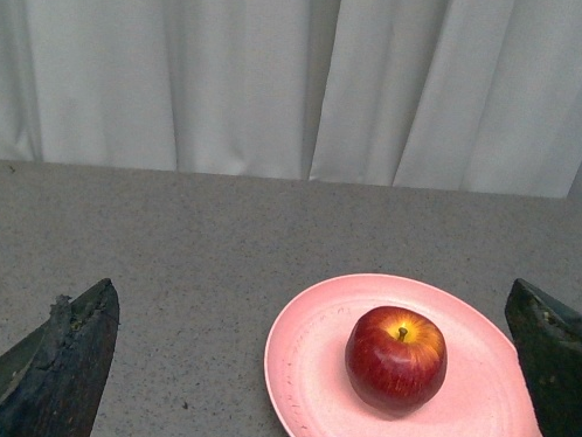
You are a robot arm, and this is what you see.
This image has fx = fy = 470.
the point at [288, 220] z distance from camera: 0.628 metres
farthest of the point at [168, 432] and the point at [302, 132]: The point at [302, 132]
farther from lens, the point at [16, 411] or the point at [200, 313]: The point at [200, 313]
spatial distance the point at [560, 177] to the point at [288, 220]: 0.418 metres
